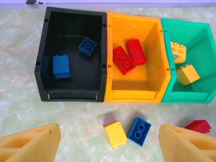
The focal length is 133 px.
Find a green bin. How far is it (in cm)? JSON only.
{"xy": [202, 37], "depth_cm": 31.3}
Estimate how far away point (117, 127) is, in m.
0.253
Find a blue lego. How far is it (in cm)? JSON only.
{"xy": [139, 131], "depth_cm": 27.1}
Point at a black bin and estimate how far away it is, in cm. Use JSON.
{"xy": [44, 50], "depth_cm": 23.3}
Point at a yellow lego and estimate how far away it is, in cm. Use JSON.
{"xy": [115, 134], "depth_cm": 24.9}
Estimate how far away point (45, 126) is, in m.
0.084
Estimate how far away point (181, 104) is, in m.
0.320
